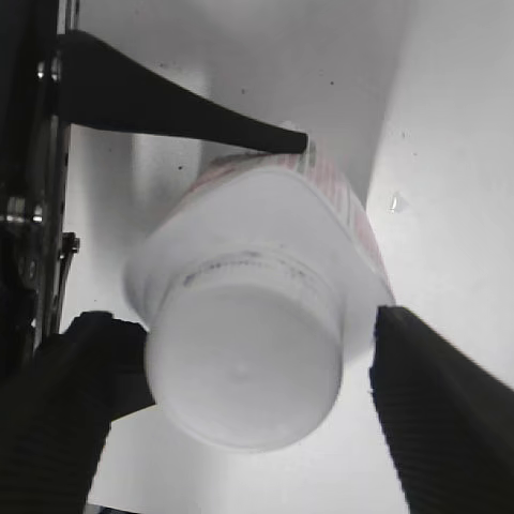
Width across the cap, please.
4.0 centimetres
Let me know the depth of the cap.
10.6 centimetres
